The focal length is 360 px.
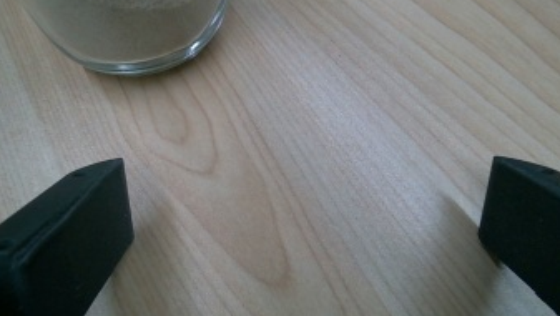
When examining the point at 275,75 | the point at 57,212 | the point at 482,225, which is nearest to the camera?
the point at 57,212

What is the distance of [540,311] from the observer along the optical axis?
10.1 centimetres

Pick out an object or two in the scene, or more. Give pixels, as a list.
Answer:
- powder-filled jar (125, 9)

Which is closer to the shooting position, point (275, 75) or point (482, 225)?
point (482, 225)

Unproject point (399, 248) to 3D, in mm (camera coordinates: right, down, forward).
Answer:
(35, 27, 108)

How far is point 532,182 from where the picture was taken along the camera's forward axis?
74 millimetres

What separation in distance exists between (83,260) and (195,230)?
0.143ft

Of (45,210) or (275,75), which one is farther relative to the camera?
(275,75)

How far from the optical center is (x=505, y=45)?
0.475ft

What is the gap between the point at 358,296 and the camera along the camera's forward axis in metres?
0.10

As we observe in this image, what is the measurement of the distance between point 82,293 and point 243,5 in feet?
0.40

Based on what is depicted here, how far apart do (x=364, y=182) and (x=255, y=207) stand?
0.04 m

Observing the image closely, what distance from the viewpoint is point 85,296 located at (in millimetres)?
66

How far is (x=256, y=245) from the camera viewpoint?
106 millimetres

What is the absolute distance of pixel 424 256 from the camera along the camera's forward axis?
10.7cm

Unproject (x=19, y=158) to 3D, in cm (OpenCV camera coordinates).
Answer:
(-8.5, 0.0, 11.4)

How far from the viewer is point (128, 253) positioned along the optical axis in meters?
0.09

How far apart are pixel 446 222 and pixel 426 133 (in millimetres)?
31
